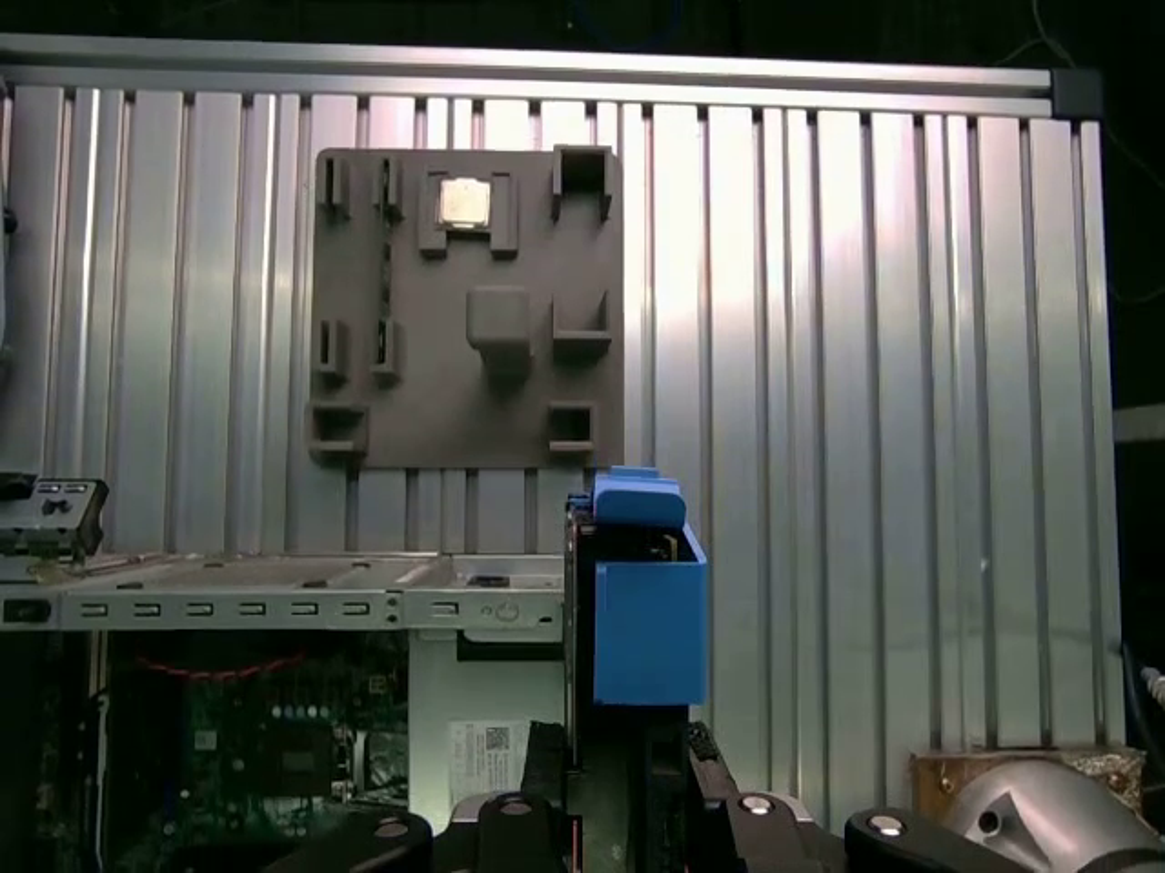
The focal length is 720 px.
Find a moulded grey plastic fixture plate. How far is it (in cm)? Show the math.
Position in the image: (496, 395)
Edges: (464, 151), (464, 466)
Size in pixels = 466 − 151 = 315 px
Real size ≈ 21.3 cm
Distance = focal length × real size ÷ size in pixels = 720 × 21.3 ÷ 315 = 48.7 cm
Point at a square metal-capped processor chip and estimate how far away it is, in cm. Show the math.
Position in the image: (463, 208)
Edges: (439, 203), (488, 203)
Size in pixels = 488 − 439 = 49 px
Real size ≈ 3.2 cm
Distance = focal length × real size ÷ size in pixels = 720 × 3.2 ÷ 49 = 47.0 cm
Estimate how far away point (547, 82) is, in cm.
50.2
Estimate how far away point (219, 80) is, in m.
0.489
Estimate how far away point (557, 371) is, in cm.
48.2
